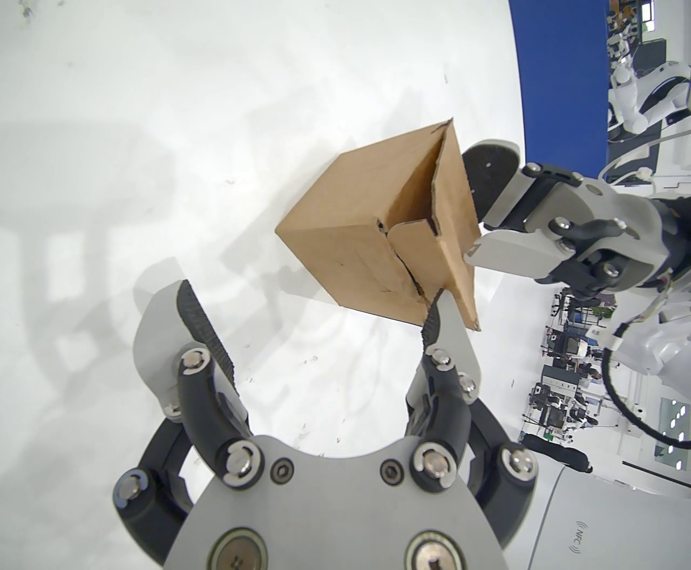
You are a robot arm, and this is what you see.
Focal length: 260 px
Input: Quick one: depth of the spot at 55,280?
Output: 9.5 cm
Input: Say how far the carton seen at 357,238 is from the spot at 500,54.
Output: 48.0 cm
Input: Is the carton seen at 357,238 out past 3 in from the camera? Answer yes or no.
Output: yes
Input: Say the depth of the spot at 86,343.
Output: 10.5 cm
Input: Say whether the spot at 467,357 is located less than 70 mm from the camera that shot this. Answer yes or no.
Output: no
